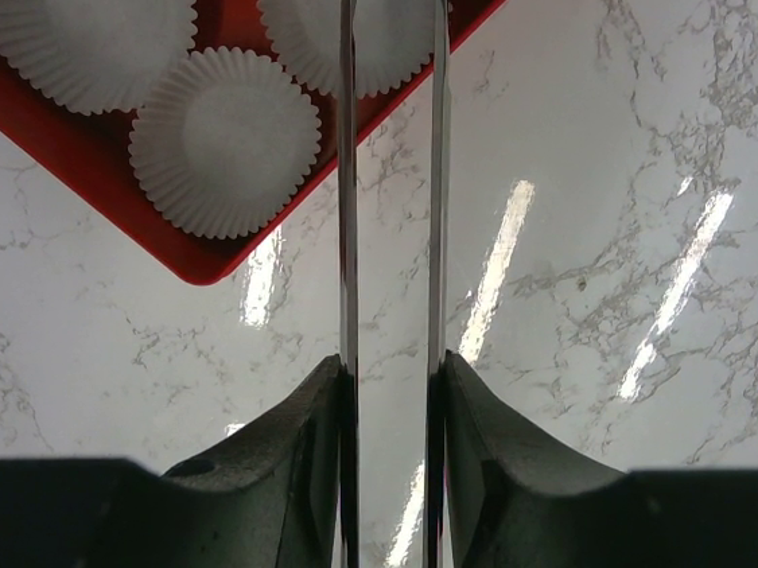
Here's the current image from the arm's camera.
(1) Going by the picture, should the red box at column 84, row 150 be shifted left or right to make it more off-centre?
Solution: Left
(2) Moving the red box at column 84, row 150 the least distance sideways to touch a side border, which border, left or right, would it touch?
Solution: Left
